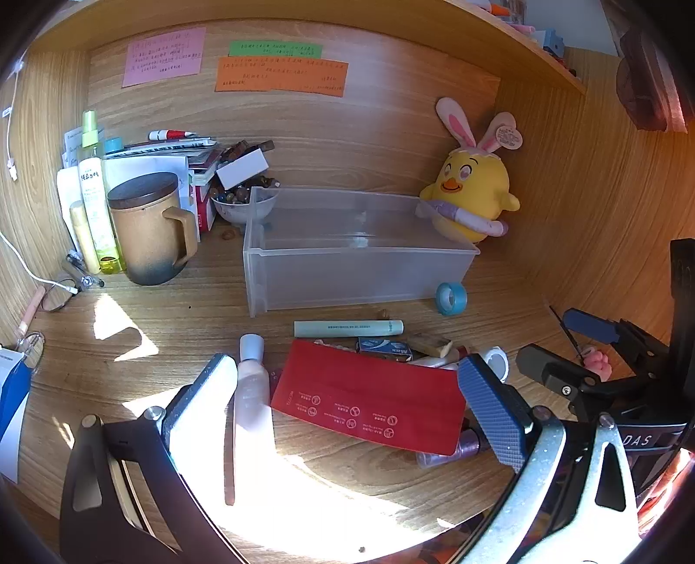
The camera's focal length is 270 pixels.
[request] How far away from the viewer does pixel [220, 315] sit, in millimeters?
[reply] 247
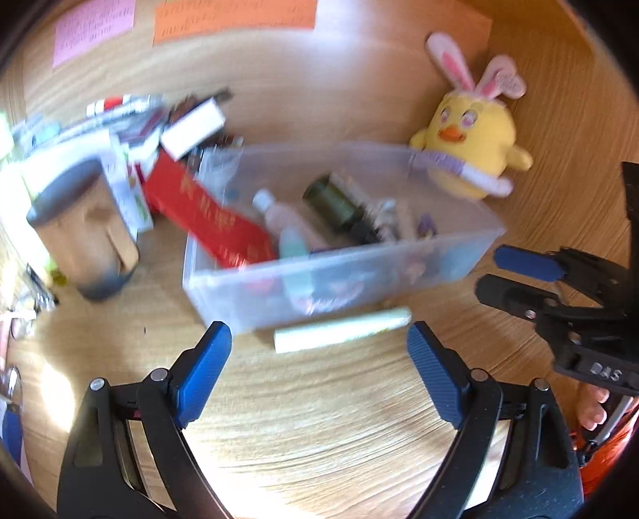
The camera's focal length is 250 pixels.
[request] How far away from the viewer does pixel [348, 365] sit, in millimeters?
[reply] 166
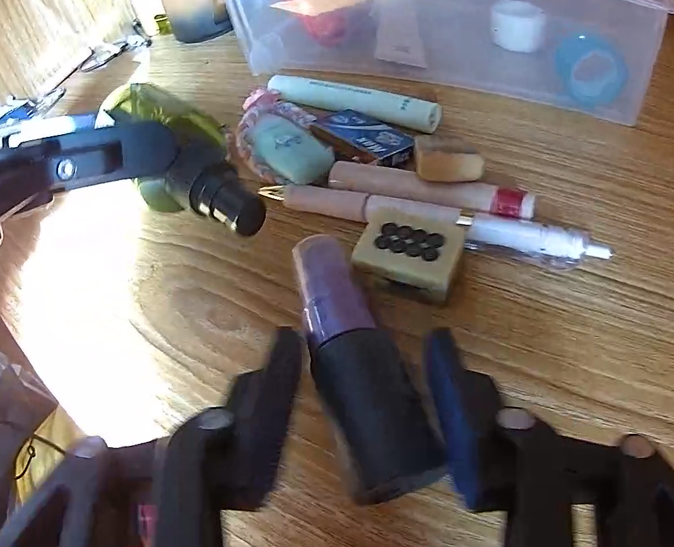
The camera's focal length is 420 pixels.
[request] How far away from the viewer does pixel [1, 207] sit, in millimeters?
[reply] 81
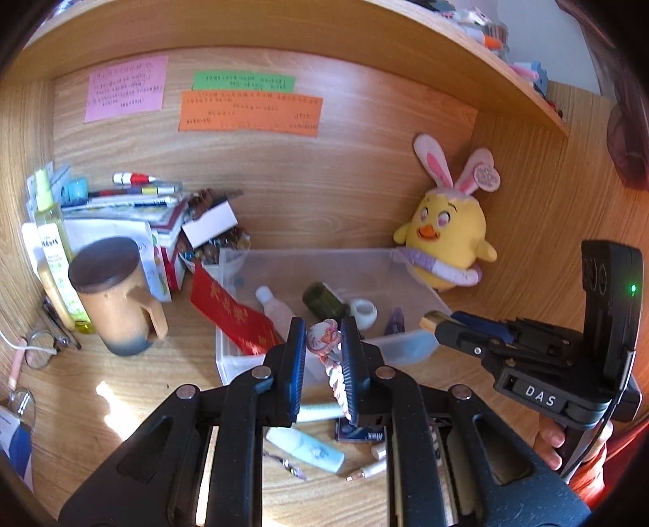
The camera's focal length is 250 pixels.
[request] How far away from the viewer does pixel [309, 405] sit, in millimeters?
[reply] 212
